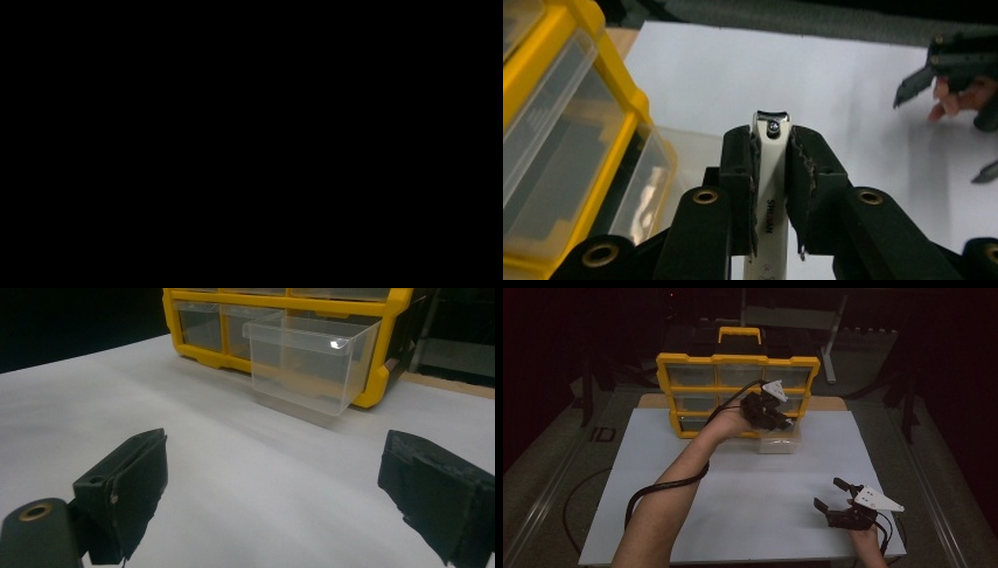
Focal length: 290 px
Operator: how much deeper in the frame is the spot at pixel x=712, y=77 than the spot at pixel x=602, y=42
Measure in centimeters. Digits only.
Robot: 22.8
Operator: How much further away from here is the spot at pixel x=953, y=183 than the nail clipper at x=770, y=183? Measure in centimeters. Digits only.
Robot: 22.9
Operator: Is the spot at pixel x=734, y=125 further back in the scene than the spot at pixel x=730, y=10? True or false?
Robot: false
